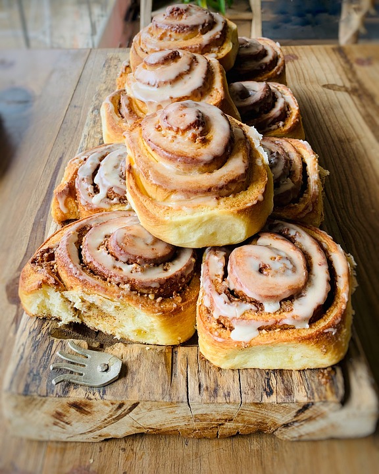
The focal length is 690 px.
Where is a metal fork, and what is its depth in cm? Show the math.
Position in the image: (87, 367)
Edges: (51, 364), (120, 369)
Span in the image = √((120 − 51)² + (369 − 364)²) = 69 px
Actual span ≈ 4.2 cm
Distance from the camera = focal length × actual span ÷ span in the image = 690 × 4.2 ÷ 69 = 42.0 cm
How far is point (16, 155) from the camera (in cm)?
43.4
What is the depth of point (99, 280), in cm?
42.5
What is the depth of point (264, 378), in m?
0.413
